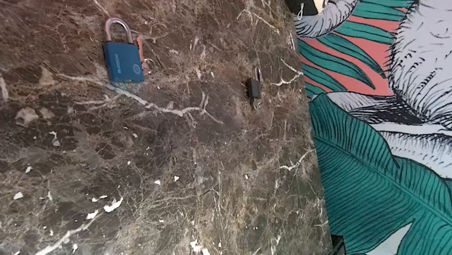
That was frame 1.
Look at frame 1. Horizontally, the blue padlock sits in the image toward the left.
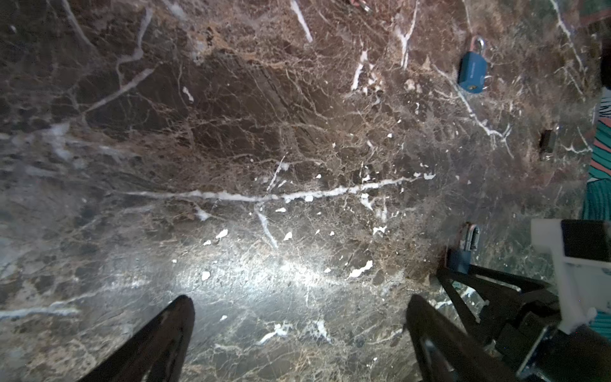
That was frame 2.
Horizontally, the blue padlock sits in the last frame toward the right.
